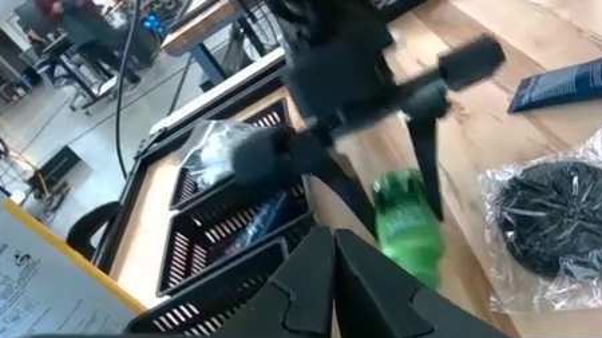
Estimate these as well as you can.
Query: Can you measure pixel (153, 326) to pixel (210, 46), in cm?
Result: 164.5 cm
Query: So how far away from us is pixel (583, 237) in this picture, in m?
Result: 0.255 m
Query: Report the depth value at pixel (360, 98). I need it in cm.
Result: 27.5 cm
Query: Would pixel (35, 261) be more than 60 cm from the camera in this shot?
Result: No
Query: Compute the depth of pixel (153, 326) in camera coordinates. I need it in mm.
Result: 351 mm
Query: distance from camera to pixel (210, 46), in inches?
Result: 72.4 in
